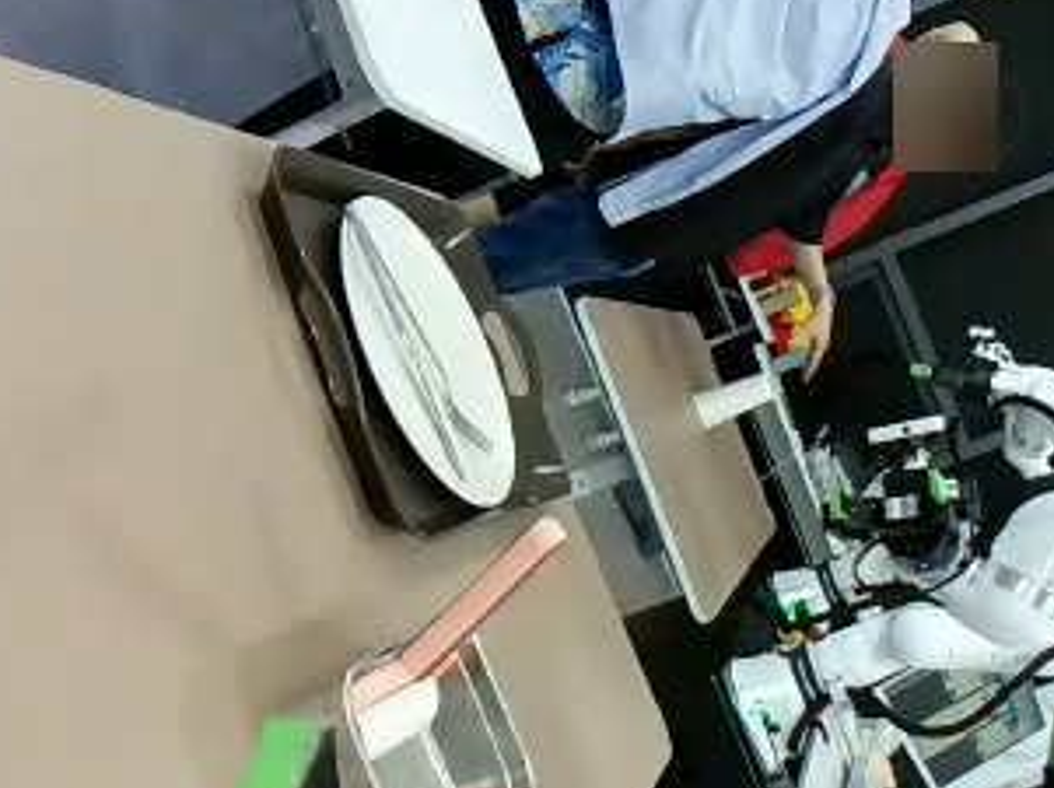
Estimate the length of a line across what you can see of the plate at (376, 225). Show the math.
Real size ≈ 24.9 cm
Edges: (354, 205), (501, 500)
Size in the image = √((501 − 354)² + (500 − 205)²) = 330 px
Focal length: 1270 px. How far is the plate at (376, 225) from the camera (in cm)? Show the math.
Distance = focal length × real size / size in the image = 1270 × 24.9 / 330 = 95.8 cm
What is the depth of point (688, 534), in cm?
212.9
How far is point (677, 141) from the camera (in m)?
2.129
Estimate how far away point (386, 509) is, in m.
0.793
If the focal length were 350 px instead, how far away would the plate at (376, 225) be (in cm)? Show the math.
Distance = focal length × real size / size in the image = 350 × 24.9 / 330 = 26.4 cm
